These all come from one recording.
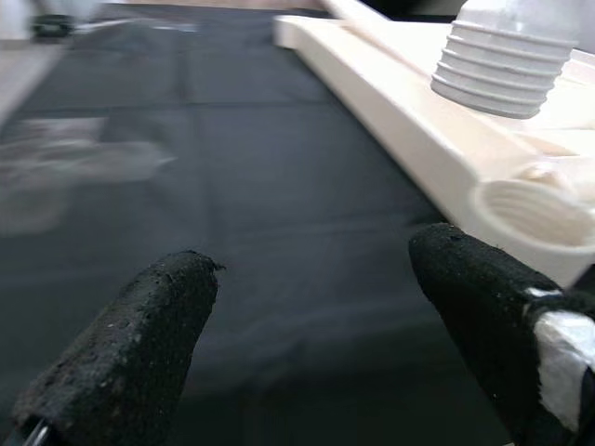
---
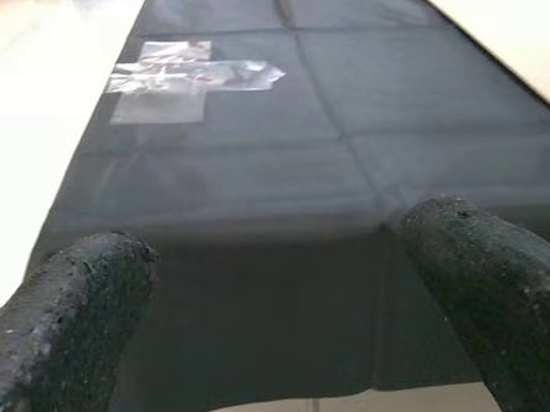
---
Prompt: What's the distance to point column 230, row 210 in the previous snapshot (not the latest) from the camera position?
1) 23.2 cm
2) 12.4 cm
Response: 1

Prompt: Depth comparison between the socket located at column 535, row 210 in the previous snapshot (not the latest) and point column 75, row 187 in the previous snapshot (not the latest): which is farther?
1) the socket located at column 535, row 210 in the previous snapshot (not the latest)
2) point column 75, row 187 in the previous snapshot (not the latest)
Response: 2

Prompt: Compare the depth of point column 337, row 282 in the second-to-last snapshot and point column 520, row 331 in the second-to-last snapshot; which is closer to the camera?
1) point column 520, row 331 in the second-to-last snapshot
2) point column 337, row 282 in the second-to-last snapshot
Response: 1

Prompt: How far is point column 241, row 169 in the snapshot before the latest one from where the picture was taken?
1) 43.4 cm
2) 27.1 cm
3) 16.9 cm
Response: 2

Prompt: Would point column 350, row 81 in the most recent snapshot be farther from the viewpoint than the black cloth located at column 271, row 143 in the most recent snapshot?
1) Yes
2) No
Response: 1

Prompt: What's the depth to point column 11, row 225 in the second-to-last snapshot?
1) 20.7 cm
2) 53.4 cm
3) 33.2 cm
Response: 1

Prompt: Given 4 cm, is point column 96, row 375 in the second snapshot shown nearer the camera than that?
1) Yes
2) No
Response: 2

